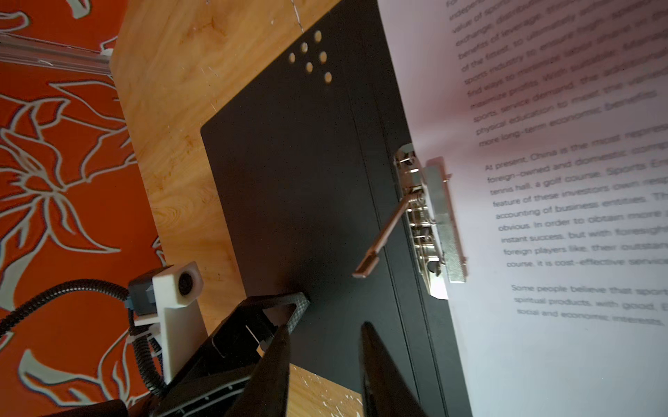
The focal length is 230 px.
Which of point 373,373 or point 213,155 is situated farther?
point 213,155

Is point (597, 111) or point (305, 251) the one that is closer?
point (597, 111)

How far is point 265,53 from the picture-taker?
222 millimetres

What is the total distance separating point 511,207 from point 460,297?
64 mm

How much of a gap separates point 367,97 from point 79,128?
67.8 centimetres

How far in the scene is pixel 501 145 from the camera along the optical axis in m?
0.126

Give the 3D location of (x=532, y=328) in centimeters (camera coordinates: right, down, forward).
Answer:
(11.8, 6.8, 13.3)

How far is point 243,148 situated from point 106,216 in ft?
1.608

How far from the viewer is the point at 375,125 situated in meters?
0.168

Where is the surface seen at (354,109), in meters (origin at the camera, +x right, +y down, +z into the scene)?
(0.021, -0.065, 0.176)

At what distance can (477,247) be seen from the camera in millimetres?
143

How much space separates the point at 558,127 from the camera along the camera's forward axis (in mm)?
112

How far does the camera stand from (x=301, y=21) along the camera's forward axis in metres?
0.191

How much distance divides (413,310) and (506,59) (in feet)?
0.523

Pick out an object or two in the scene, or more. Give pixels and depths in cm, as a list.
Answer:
- metal lever clip [421, 216]: 16.0 cm

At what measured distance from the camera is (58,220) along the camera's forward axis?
0.478 m

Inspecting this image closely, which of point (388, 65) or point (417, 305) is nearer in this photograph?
point (388, 65)

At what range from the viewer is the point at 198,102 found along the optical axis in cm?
31.6
